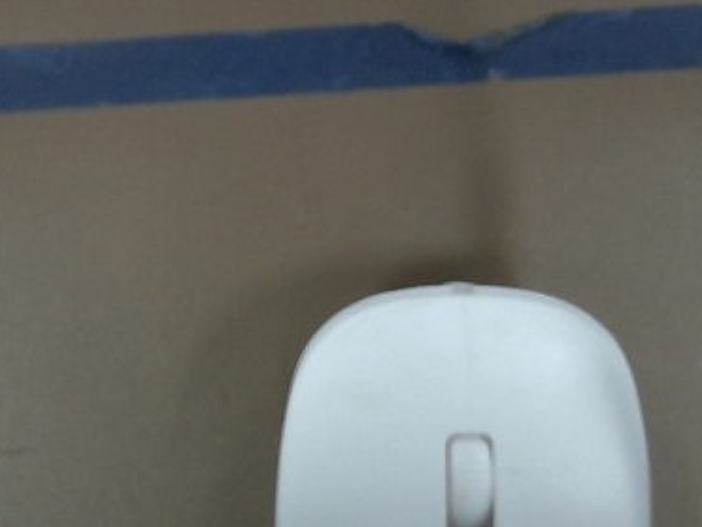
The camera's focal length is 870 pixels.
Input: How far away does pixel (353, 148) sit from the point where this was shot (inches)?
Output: 5.6 inches.
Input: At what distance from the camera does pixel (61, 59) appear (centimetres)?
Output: 13.8 centimetres.
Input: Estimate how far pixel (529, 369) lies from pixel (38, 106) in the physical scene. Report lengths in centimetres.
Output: 8.6 centimetres.
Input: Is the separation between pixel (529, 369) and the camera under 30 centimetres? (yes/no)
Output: Yes.
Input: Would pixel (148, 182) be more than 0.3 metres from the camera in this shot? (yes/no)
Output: No.
